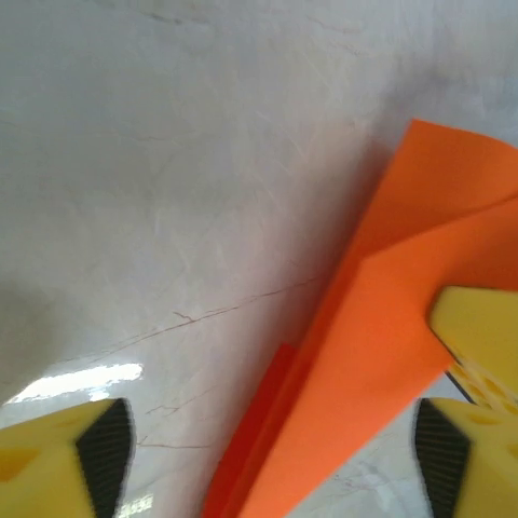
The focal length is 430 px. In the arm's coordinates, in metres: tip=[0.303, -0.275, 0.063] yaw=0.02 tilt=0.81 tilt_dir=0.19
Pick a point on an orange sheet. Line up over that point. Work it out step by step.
Orange sheet: at (464, 210)
Spot straight below the gripper: (160, 349)
Error right in the picture ≈ 0.093 m
Error up in the picture ≈ 0.032 m
Picture right, in the arm's axes = (cos(yaw), sin(yaw)) = (cos(0.02), sin(0.02)) = (1.000, 0.020)
Picture up, in the arm's axes = (-sin(yaw), cos(yaw)) = (-0.020, 1.000)
Move = error right * picture right + error up * picture up = 0.093 * (1.000, 0.020) + 0.032 * (-0.020, 1.000) = (0.092, 0.034) m
Goal = tip + move = (0.303, -0.275) + (0.092, 0.034) = (0.395, -0.241) m
Distance to move = sqrt(0.092^2 + 0.034^2) = 0.098 m
Lined up before moving (within 0.02 m)? 0.098 >= 0.02, so no
